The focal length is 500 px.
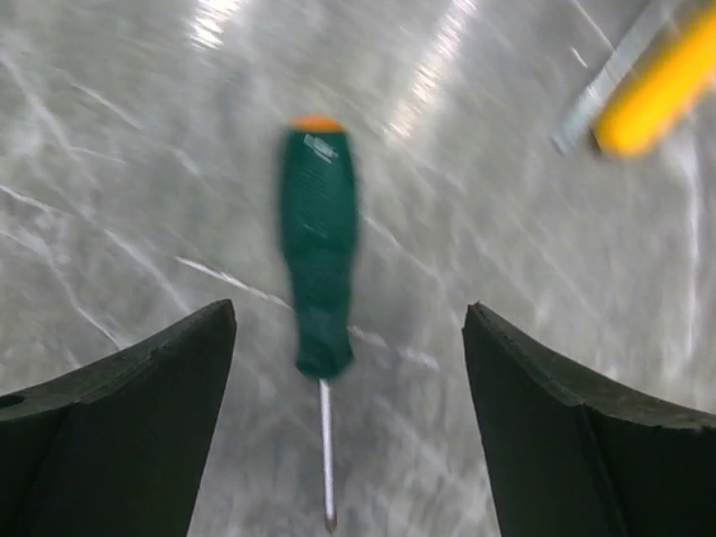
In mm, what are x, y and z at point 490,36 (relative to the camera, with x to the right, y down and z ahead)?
(45, -80, 168)

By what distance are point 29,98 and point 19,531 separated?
0.143 m

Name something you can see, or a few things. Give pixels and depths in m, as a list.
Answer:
- yellow handle (678,56): 0.162 m
- green screwdriver (318,255): 0.166 m

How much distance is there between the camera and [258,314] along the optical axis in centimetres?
18.5

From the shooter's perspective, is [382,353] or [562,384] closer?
[562,384]

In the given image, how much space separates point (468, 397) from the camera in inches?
7.99

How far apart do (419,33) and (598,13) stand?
0.211 ft

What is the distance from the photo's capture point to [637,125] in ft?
0.542

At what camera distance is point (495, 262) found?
0.620ft

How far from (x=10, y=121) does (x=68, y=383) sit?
11.7 centimetres

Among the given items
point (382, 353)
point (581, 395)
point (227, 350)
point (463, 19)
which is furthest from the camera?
point (382, 353)

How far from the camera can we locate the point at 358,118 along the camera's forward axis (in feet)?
0.559

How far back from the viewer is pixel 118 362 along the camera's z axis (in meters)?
0.097

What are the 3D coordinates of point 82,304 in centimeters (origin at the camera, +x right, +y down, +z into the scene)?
(-9.8, 1.3, 17.7)

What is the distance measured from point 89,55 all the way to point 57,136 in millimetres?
28

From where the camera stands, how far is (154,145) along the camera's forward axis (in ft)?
0.544

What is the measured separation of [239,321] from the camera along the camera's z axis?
0.185 metres
